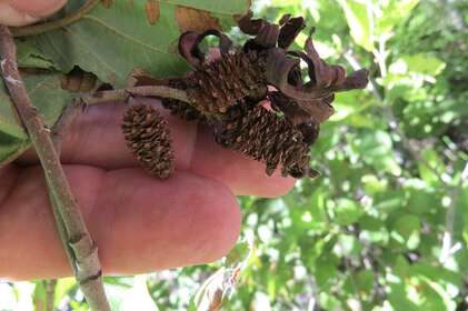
How far does the camera sit from the thin stem located at <136, 92>? Measure in centimeters. Leave out the unit.
Answer:
16.7
Work out how far the alder cone located at <266, 140> is from the thin stem located at <136, 92>. Measure in centimeters. Leave out the unit.
Answer:
2.4
From where this photo was taken, how far away is the alder cone located at <266, 140>? Measure in centimeters. Leave out the unit.
Answer:
16.7
How far back is pixel <116, 179> relative to pixel <330, 73>, as seen by the camera? Measure in centimeters. Leave out the unit.
Answer:
2.5
Let me know the depth of pixel <165, 197>. Measure in centimeters. Leave out the unit.
Answer:
17.6
the camera and pixel <26, 231> less than 25 cm apart?
Answer:
Yes.
